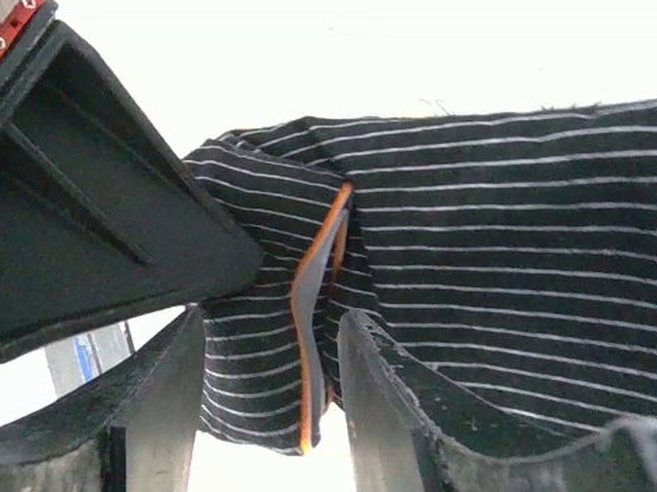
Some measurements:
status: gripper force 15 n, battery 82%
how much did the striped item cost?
i can't tell its price from a photo.
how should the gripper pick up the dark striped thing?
pinch a fold gently
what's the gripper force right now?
15 n
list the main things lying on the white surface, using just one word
fabric
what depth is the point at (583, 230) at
5.2 inches
